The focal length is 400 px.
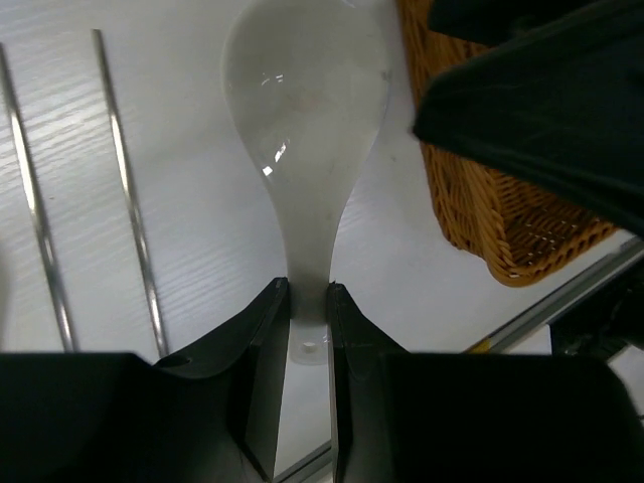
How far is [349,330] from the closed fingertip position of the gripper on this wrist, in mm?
57

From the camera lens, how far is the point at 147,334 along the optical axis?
0.233 meters

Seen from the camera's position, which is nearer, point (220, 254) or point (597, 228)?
point (220, 254)

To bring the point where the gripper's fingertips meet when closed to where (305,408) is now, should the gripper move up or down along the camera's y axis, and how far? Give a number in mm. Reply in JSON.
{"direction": "down", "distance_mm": 108}

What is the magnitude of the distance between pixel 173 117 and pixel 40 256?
9.7 centimetres

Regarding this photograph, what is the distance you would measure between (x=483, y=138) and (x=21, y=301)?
9.03 inches

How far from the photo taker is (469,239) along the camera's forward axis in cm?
27.2

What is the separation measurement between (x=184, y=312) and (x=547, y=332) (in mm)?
345

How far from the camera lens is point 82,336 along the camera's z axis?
0.717ft

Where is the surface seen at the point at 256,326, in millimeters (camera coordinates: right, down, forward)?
(-16, 20, 96)

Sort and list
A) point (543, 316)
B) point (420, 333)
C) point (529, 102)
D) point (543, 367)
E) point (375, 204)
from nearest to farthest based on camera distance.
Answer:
point (543, 367) < point (529, 102) < point (375, 204) < point (420, 333) < point (543, 316)

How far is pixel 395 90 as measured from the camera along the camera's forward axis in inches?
9.70

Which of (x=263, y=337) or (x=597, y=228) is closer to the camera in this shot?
(x=263, y=337)

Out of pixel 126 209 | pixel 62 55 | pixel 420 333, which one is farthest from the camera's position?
pixel 420 333

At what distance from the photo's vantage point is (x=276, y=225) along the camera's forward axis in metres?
0.244

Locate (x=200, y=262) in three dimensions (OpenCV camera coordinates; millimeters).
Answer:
(-71, 10, 233)

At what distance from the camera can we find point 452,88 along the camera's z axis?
0.072 m

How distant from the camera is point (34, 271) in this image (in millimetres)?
199

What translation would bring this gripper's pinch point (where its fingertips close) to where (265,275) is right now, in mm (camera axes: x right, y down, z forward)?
(-30, 2, 103)

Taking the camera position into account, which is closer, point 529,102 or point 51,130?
point 529,102

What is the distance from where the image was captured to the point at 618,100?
0.065 m

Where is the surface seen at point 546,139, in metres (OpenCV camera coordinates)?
(0.042, -0.020, 0.073)

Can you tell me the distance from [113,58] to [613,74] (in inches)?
7.82

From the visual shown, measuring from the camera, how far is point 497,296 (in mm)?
349

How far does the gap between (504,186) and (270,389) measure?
267 mm

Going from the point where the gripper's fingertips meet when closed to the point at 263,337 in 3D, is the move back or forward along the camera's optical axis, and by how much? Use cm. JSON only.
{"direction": "back", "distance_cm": 6.1}

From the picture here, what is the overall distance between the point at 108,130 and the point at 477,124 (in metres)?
0.182
